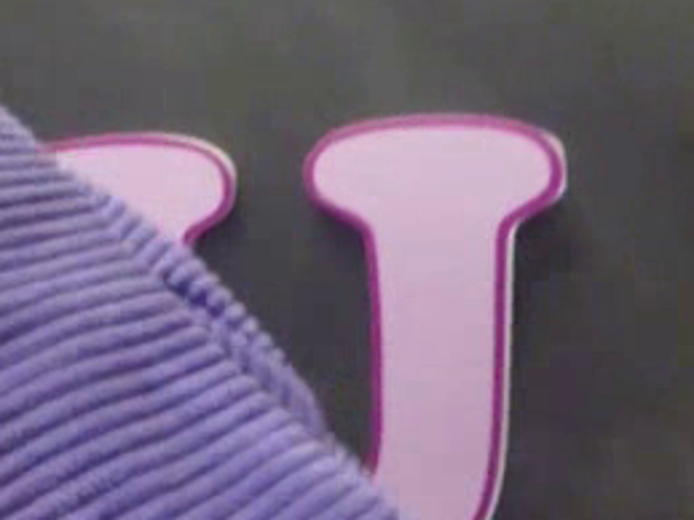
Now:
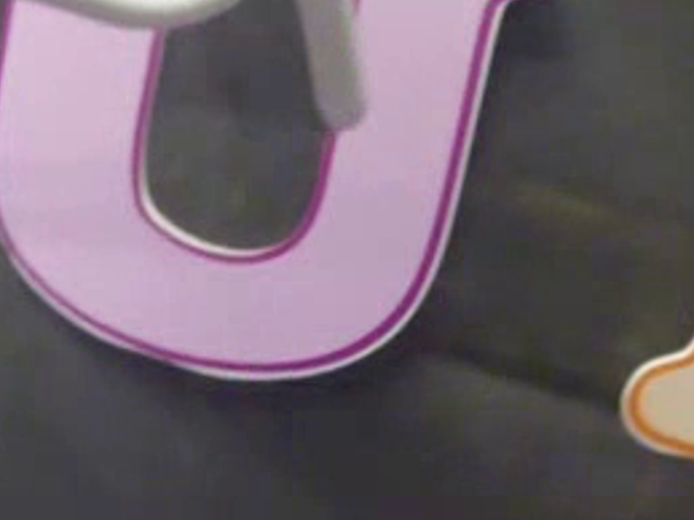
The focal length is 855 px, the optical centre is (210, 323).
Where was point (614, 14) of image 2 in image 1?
[617, 202]
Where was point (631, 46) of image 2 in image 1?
[638, 230]
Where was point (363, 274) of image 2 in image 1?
[433, 503]
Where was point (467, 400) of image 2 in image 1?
out of view
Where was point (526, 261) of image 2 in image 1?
[583, 457]
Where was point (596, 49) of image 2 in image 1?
[606, 243]
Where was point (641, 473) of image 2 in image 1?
out of view
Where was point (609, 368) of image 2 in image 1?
out of view
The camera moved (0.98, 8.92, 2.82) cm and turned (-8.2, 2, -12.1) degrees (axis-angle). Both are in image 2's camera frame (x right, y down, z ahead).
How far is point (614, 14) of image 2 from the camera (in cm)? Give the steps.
In image 1: (617, 202)
Lens distortion: too large to triangulate
Depth by eye ≈ 35.1 cm
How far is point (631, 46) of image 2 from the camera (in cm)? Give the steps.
In image 1: (638, 230)
Lens distortion: too large to triangulate
Depth by eye ≈ 35.1 cm
